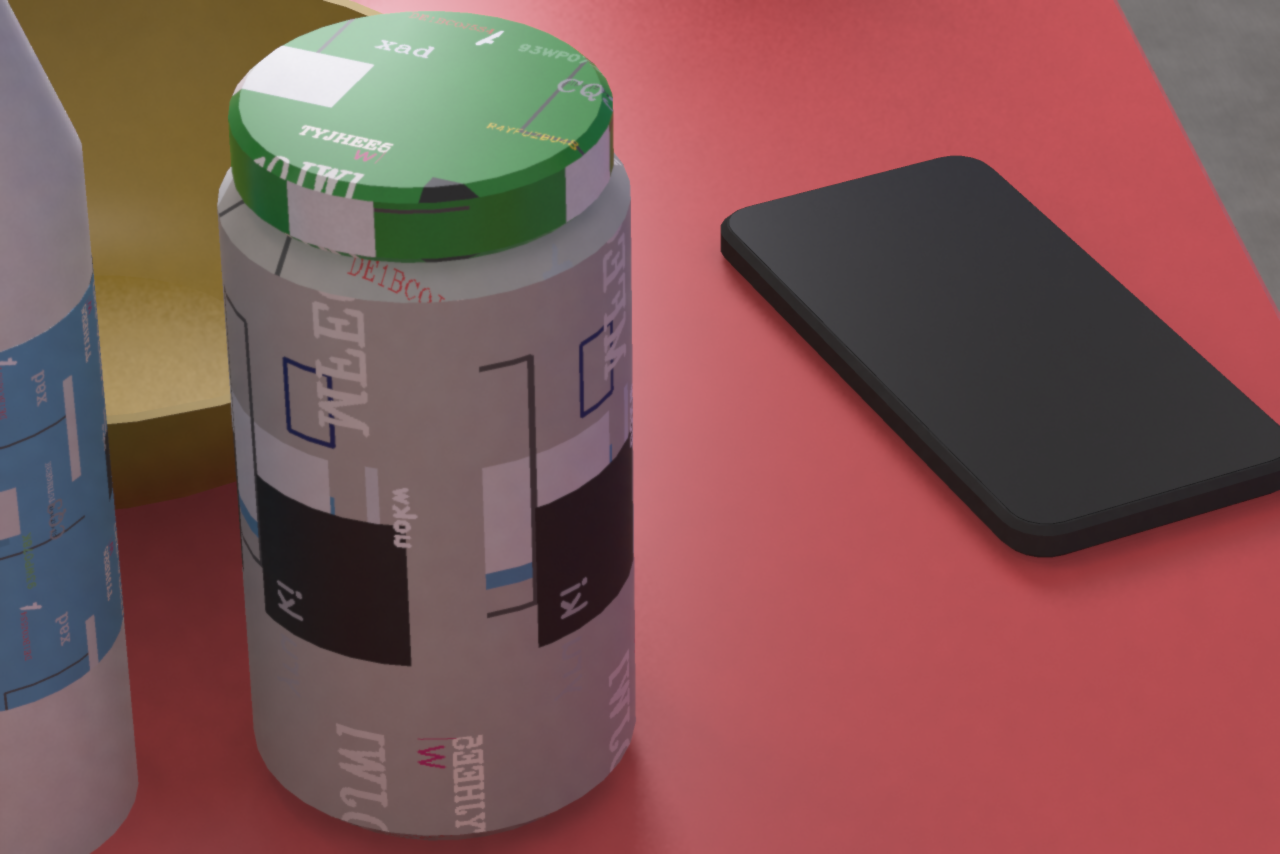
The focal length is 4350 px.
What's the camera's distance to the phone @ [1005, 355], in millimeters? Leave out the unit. 945
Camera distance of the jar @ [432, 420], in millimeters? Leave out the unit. 761
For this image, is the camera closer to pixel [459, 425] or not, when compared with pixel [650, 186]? yes
